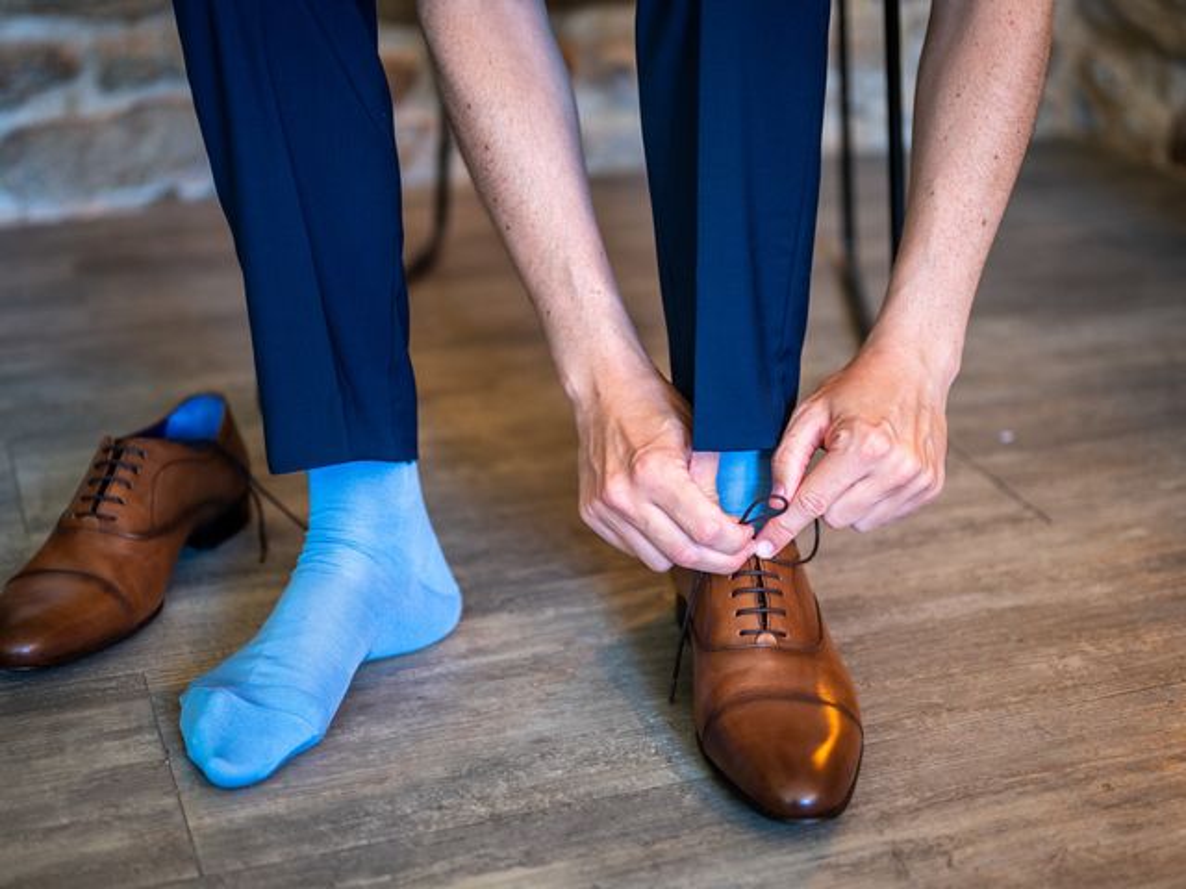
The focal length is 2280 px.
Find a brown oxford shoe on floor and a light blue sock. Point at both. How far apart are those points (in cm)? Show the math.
Brown oxford shoe on floor: pixel (769, 688), depth ≈ 138.0 cm
Light blue sock: pixel (327, 625), depth ≈ 146.2 cm
Difference across the image ≈ 28.0 cm
Depth difference = 146.2 - 138.0 = 8.2 cm
Straight-line distance = √(difference across the image² + depth difference²) = √(28.0² + 8.2²) = 29.2 cm
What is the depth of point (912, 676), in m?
1.487
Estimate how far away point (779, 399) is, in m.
1.382
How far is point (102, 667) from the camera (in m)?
1.524
